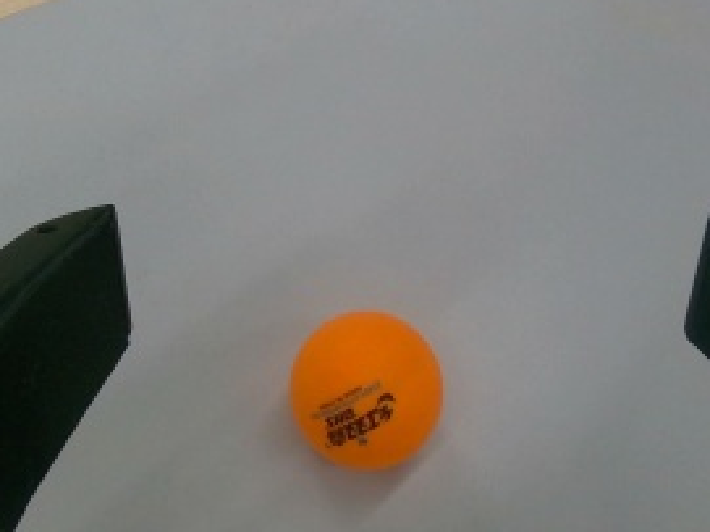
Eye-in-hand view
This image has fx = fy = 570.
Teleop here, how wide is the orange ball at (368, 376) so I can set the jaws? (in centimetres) 3.7 centimetres
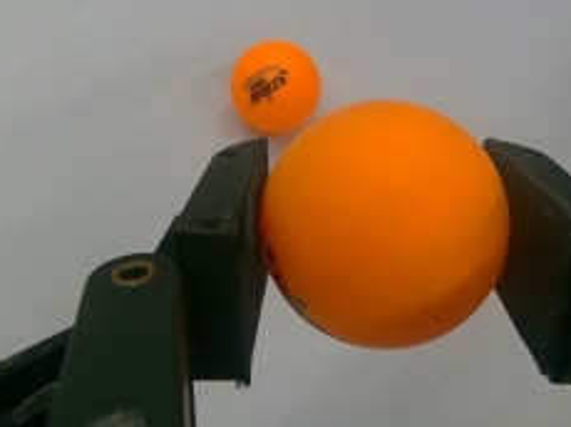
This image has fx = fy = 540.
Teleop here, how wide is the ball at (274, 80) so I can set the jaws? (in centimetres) 3.8 centimetres
